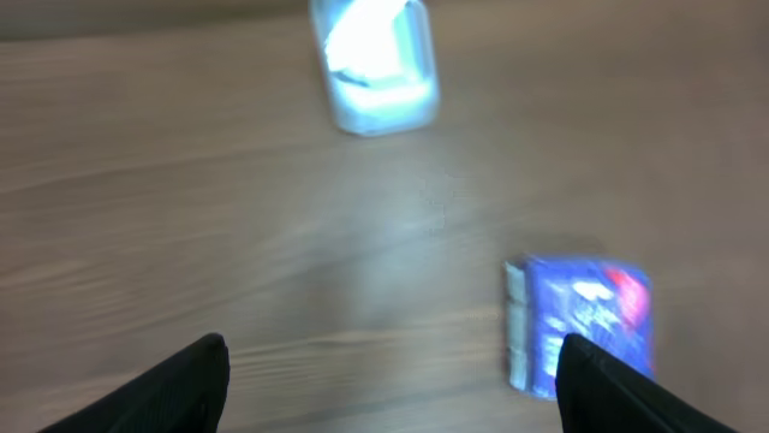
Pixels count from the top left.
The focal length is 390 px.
find the forward offset of the purple pack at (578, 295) from the fingertips along the approach axis
(in inches)
9.2 inches

Is the purple pack positioned to the left or right of the gripper in this frame?
Right

